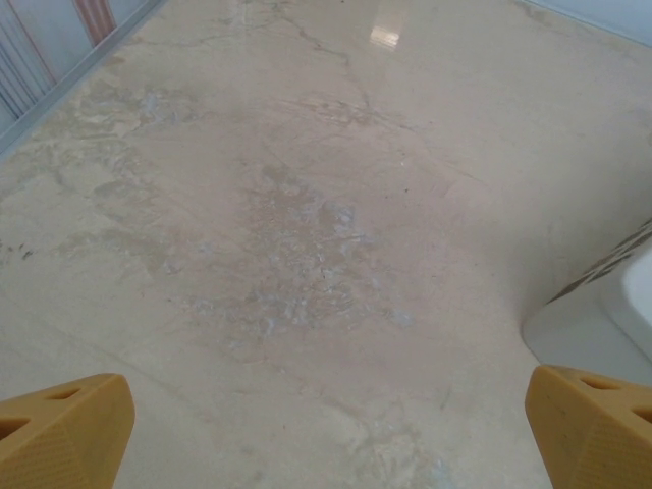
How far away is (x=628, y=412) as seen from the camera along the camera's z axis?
2.67 inches

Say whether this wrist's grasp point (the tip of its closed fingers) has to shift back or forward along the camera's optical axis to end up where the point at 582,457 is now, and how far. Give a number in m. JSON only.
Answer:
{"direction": "back", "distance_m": 0.019}

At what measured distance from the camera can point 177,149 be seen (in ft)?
0.92

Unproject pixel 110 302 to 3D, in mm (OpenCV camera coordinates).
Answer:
(-121, 34, 226)

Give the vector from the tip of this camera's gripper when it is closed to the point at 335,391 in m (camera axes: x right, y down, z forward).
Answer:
(0.007, 0.049, 0.128)

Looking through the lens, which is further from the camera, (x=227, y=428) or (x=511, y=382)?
(x=511, y=382)

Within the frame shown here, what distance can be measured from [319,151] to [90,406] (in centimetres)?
24.3

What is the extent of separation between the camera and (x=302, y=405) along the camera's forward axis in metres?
0.21

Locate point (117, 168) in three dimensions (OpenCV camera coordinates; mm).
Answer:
(-137, -49, 265)

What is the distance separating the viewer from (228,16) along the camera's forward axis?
13.83 inches

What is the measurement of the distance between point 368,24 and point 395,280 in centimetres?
25.9

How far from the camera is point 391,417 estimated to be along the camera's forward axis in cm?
21.9

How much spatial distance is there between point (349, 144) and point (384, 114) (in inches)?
1.81

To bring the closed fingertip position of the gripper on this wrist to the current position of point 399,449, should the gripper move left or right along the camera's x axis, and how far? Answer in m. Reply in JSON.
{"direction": "right", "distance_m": 0.041}

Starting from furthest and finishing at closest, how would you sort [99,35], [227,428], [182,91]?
[99,35], [182,91], [227,428]

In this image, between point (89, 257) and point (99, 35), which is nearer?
point (89, 257)

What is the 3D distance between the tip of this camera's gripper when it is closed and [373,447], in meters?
0.14

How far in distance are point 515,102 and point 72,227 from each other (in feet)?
1.20

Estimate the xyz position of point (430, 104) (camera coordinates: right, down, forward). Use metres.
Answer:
(0.092, -0.117, 0.336)

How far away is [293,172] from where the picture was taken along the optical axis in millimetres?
284

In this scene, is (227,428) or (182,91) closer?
(227,428)

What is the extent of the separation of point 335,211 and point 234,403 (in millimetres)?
137

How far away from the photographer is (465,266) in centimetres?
27.0

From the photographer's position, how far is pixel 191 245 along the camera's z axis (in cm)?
24.8

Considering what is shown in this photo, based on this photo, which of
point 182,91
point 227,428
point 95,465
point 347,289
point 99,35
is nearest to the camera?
point 95,465

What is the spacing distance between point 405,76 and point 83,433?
349 mm

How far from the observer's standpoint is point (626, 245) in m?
0.26
